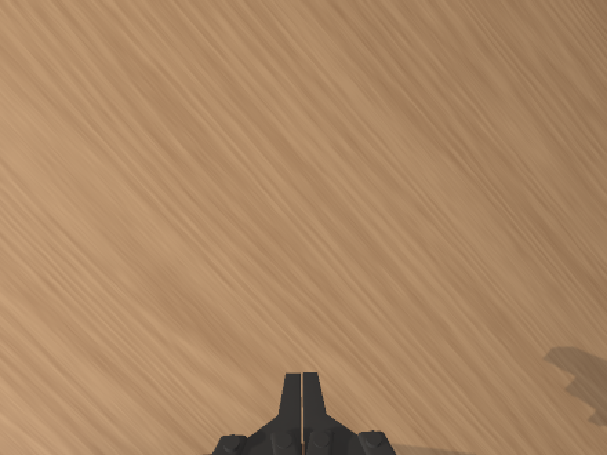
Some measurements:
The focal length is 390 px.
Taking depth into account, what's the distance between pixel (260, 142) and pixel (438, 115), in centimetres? ~11.5 centimetres
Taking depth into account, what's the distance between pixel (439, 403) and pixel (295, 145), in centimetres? ~18.6 centimetres
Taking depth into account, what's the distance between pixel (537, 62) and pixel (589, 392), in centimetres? ~22.4 centimetres
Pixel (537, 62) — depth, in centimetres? ~25.8 centimetres
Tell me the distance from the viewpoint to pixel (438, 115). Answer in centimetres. ~24.9 centimetres
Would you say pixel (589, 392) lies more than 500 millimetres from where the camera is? no
